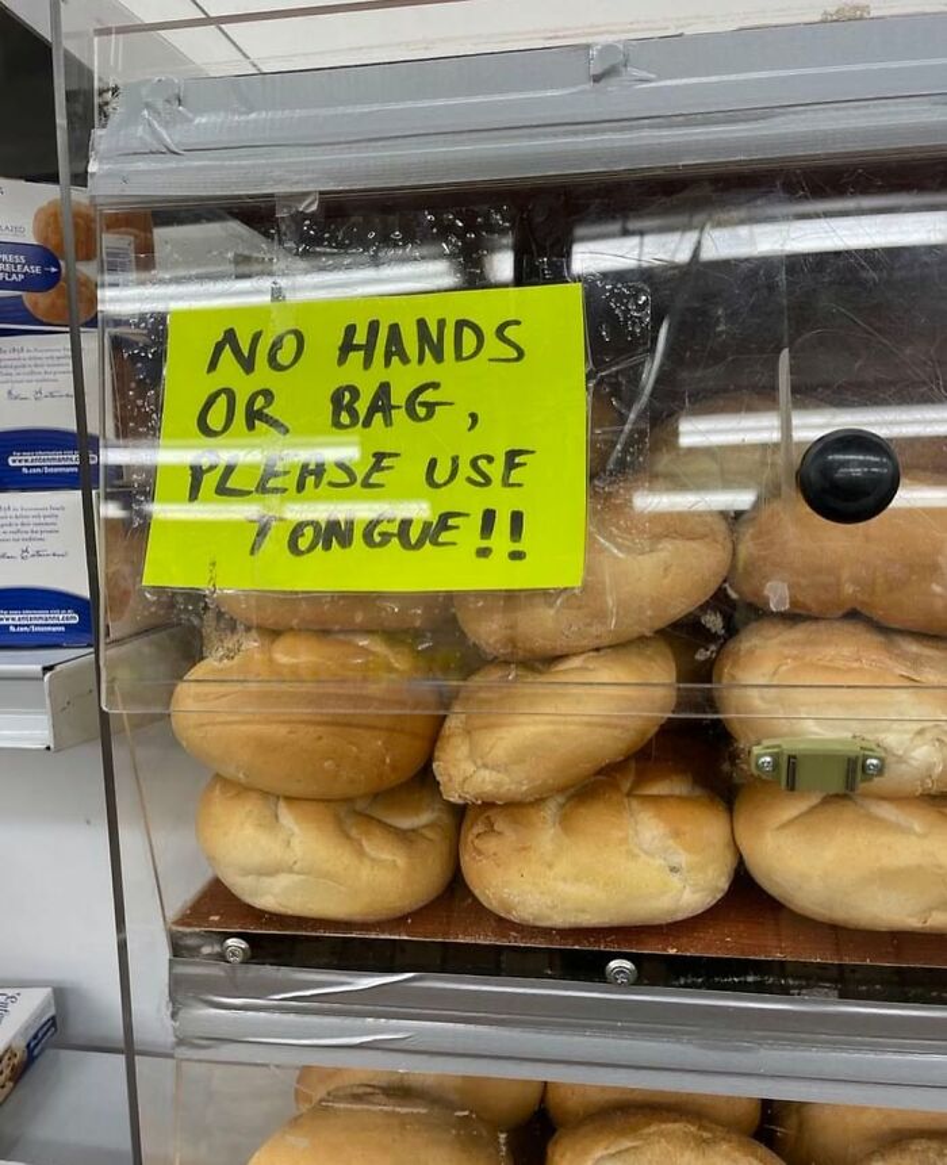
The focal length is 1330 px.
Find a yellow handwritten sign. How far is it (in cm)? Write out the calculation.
Location: (375, 443)
Edge pixels: (160, 467), (586, 422)
Apparent size = √((586 - 160)² + (467 - 422)²) = 428 px
True size ≈ 24.6 cm
Distance from the camera = focal length × true size / apparent size = 1330 × 24.6 / 428 = 76.4 cm
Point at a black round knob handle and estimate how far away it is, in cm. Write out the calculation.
Location: (848, 475)
Edge pixels: (798, 483), (900, 467)
Apparent size = √((900 - 798)² + (483 - 467)²) = 103 px
True size ≈ 5.6 cm
Distance from the camera = focal length × true size / apparent size = 1330 × 5.6 / 103 = 72.3 cm
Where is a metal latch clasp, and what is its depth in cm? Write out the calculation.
Location: (817, 763)
Edge pixels: (750, 762), (884, 765)
Apparent size = √((884 - 750)² + (765 - 762)²) = 134 px
True size ≈ 7.4 cm
Distance from the camera = focal length × true size / apparent size = 1330 × 7.4 / 134 = 73.4 cm
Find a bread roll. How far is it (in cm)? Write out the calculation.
Location: (612, 585)
Edge pixels: (474, 642), (728, 528)
Apparent size = √((728 - 474)² + (642 - 528)²) = 278 px
True size ≈ 15.8 cm
Distance from the camera = focal length × true size / apparent size = 1330 × 15.8 / 278 = 75.6 cm
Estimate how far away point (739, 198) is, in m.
0.77
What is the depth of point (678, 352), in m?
0.79
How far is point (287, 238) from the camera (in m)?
0.82
